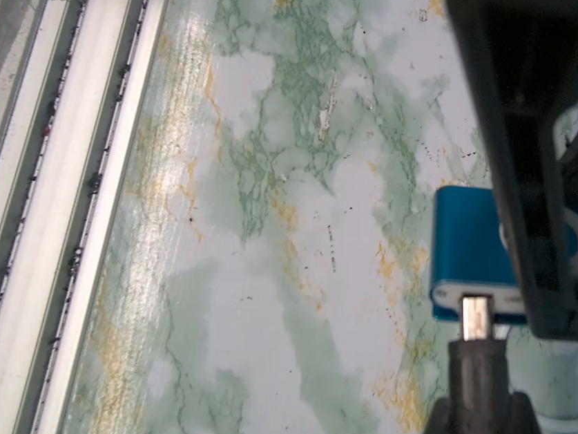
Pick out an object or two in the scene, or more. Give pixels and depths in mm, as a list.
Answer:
- black plug (478, 370): 86 mm

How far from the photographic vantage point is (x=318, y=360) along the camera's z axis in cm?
30.4

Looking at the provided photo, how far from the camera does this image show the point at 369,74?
31.3cm

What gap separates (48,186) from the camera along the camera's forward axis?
1.042 ft

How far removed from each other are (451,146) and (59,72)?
0.237 metres

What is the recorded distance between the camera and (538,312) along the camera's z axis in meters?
0.083

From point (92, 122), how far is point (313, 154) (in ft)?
0.402

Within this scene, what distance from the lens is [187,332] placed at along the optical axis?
1.009ft

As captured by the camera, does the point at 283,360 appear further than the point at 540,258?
Yes

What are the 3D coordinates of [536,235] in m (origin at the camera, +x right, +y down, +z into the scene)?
(0.039, 0.003, 0.067)

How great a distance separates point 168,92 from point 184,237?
0.082 metres

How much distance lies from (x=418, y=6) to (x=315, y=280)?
0.627 feet

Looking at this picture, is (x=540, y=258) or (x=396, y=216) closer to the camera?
(x=540, y=258)

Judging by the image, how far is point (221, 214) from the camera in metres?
0.311

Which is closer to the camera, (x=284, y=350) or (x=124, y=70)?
(x=284, y=350)

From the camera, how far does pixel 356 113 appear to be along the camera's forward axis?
0.311 m

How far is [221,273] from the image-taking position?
0.309 meters

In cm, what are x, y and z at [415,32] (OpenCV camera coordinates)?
(8.7, -12.2, 31.3)
